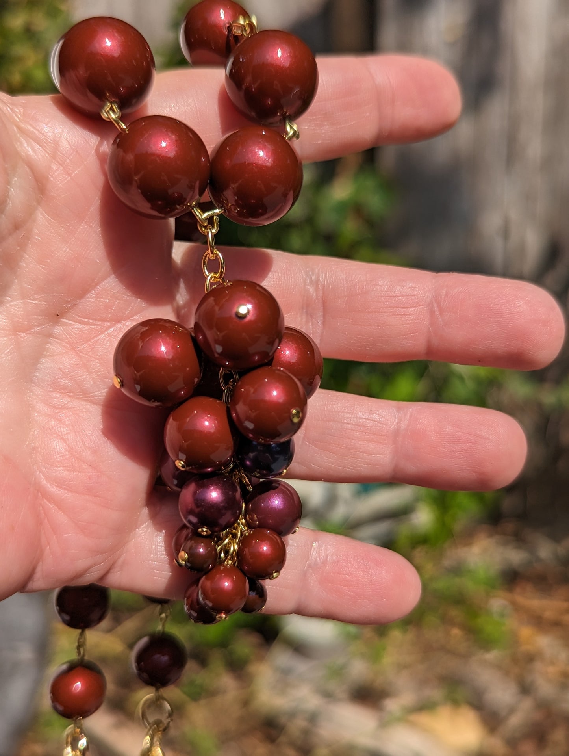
[INFO] the dark purple bead at (211, 503)_width: 1 cm.
[INFO] the burgundy bead at (158, 166) physical width: 2 cm.
